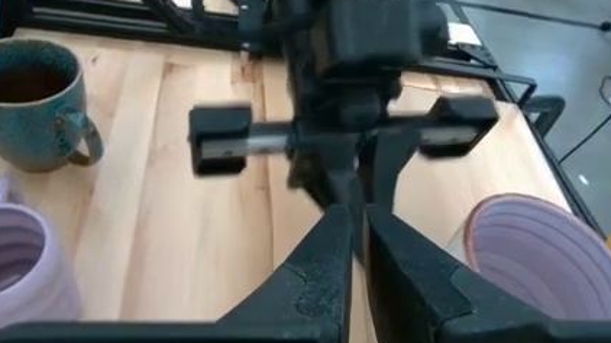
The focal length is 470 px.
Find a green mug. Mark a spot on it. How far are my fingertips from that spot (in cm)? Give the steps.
Where the fingertips would meet: at (361, 222), depth ≈ 10.9 cm
Green mug: at (22, 80), depth ≈ 46.1 cm
Forward = object depth - fingertip depth = 46.1 - 10.9 = 35.2 cm
Right of the fingertips ≈ -30.0 cm
Down from the fingertips ≈ -8.0 cm
Total distance = √(forward² + right² + down²) = √(35.2² + (-30.0)² + (-8.0)²) = 46.9 cm
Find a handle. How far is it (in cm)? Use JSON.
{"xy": [74, 119], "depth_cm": 41.7}
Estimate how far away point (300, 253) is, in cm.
7.9
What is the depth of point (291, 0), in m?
0.29
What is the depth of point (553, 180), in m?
0.43
